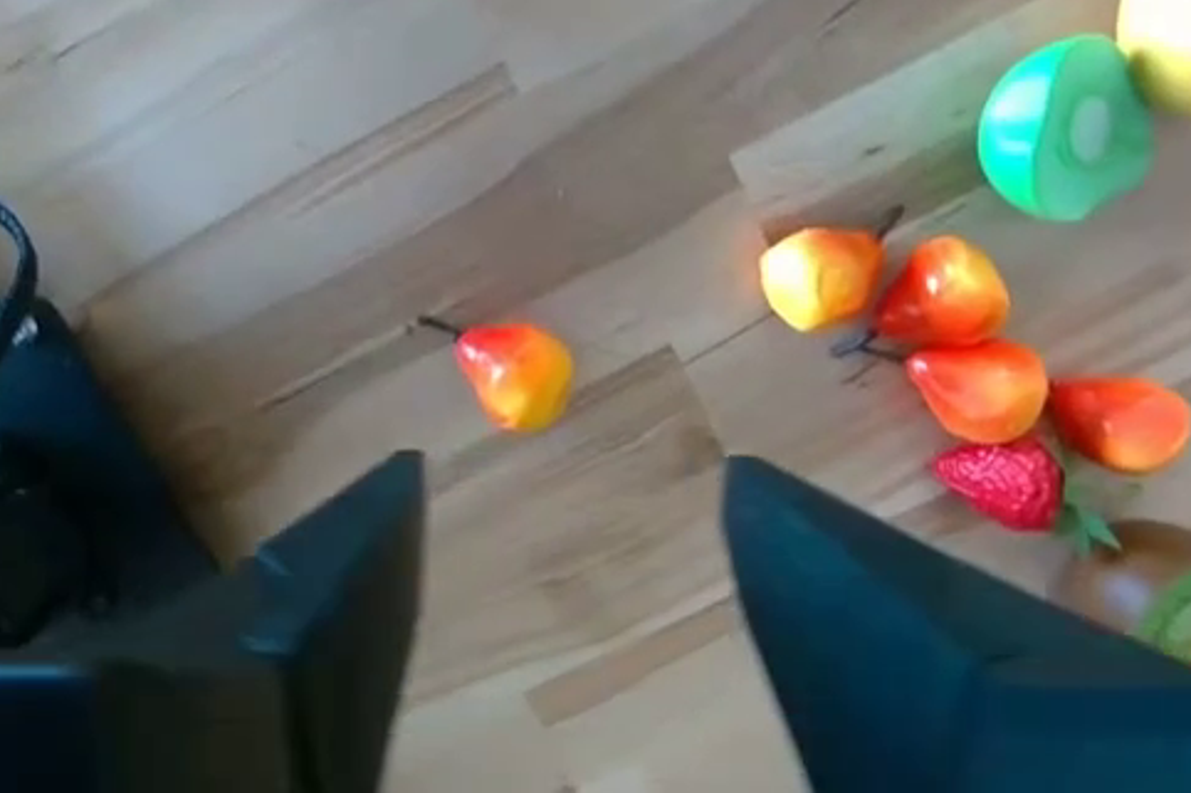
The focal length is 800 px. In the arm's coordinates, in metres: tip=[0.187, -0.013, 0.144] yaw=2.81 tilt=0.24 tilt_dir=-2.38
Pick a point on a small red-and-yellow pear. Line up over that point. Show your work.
Small red-and-yellow pear: at (515, 374)
Going straight down, the gripper lands at: (486, 362)
Gap right in the picture ≈ 0.007 m
Gap up in the picture ≈ -0.003 m
Picture right, in the arm's axes = (cos(yaw), sin(yaw)) = (cos(2.81), sin(2.81)) = (-0.946, 0.326)
Picture up, in the arm's axes = (-sin(yaw), cos(yaw)) = (-0.326, -0.946)
Move = gap right · picture right + gap up · picture up = 0.007 · (-0.946, 0.326) + (-0.003) · (-0.326, -0.946) = (-0.006, 0.005) m
Goal = tip + move = (0.187, -0.013) + (-0.006, 0.005) = (0.181, -0.008) m
Distance to move = √((-0.006)² + 0.005²) = 0.008 m
Lined up to begin with (within 0.02 m)? 0.008 < 0.02, so yes
